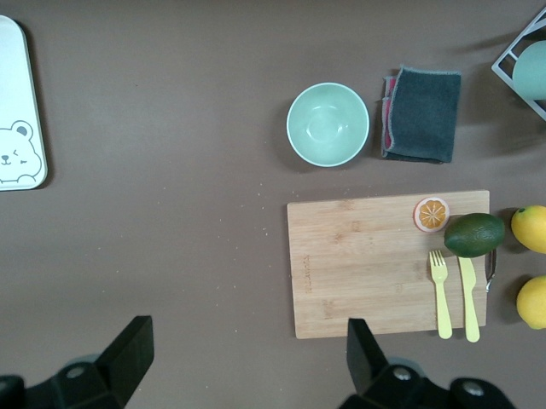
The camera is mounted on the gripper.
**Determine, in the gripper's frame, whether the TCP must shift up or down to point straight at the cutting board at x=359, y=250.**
down

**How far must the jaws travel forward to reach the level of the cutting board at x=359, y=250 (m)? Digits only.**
0.374

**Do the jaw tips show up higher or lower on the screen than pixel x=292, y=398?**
higher

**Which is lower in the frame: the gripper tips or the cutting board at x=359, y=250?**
the gripper tips

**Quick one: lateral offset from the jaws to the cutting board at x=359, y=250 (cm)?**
right by 15.3

